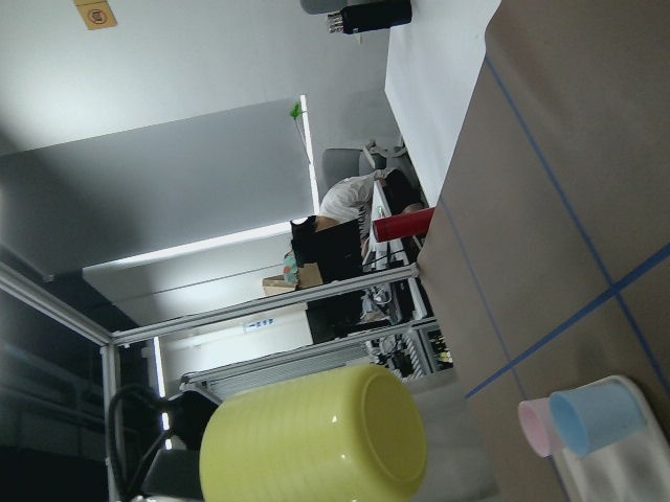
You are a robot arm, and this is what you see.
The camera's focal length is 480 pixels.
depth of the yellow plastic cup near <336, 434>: 21.9 centimeters
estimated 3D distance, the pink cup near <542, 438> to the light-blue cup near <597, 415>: 11.2 centimeters
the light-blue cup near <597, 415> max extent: 9.8 centimeters
